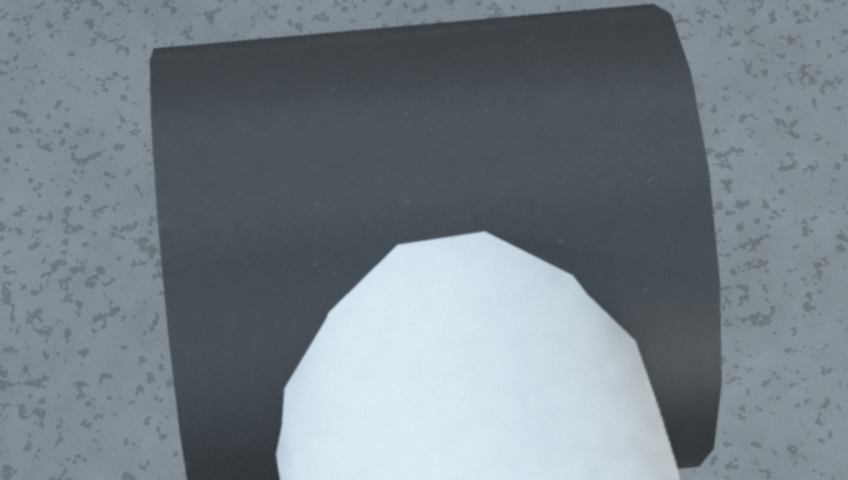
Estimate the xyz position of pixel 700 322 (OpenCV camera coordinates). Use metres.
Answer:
(0.059, 0.018, 0.534)

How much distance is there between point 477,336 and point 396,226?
34mm

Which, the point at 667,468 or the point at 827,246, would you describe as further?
the point at 827,246

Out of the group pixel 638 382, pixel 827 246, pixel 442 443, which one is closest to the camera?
pixel 442 443

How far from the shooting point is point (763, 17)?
44.98 inches

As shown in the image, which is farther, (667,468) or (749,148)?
(749,148)

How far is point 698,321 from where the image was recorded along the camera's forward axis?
0.534m

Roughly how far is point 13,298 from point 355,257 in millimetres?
570

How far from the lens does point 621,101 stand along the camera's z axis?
0.539 metres

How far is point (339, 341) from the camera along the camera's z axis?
51.9cm

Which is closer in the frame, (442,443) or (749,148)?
(442,443)

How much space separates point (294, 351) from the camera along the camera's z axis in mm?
528

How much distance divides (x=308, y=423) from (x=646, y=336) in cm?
7.6

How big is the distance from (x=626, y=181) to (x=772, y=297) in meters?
0.556

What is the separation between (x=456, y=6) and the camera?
1.145 m

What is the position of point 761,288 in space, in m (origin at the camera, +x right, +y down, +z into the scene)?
(0.146, 0.021, 1.076)

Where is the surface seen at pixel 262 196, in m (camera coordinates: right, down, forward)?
(-0.034, -0.009, 0.527)

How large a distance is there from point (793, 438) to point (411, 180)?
0.545 metres

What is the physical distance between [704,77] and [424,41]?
0.585 metres

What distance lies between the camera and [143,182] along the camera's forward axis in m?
1.100

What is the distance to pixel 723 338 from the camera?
106.4cm

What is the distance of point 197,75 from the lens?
0.550 metres

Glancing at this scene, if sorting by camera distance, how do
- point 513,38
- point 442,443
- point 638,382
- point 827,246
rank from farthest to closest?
1. point 827,246
2. point 513,38
3. point 638,382
4. point 442,443
